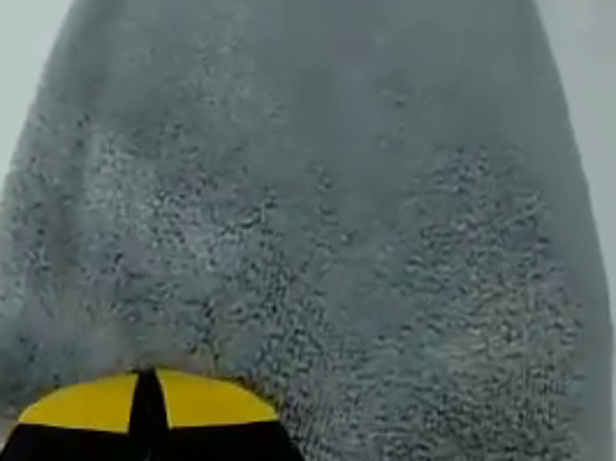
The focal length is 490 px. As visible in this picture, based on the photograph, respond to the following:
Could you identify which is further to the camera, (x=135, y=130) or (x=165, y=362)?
(x=135, y=130)

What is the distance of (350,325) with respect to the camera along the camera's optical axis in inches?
4.84

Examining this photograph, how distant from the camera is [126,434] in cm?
8.1

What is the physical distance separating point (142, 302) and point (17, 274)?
0.039 metres

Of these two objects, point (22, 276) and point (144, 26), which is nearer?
point (22, 276)

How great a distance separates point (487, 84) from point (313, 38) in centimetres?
6.3

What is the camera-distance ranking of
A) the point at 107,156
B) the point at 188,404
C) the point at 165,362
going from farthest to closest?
1. the point at 107,156
2. the point at 165,362
3. the point at 188,404

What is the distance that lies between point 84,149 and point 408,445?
0.124m

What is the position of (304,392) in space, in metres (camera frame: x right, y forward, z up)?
(0.001, 0.116, -0.039)

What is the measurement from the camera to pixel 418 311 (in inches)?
4.94

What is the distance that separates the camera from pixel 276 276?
12.6 centimetres

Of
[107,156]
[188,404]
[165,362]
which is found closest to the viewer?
[188,404]

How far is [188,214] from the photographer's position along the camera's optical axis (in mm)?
130

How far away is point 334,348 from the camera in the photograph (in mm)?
120

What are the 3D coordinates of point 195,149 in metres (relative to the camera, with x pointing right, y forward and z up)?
(-0.032, 0.138, 0.023)

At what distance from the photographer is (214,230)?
129 millimetres

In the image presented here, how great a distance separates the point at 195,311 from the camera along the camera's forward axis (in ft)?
0.395

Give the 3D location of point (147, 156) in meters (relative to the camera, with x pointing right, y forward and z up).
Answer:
(-0.046, 0.136, 0.021)

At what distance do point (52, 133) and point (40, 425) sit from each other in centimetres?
9.8

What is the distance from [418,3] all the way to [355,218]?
0.091 m

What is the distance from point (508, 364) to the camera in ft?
0.398

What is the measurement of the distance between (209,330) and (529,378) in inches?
3.43

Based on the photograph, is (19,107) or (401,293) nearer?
(401,293)
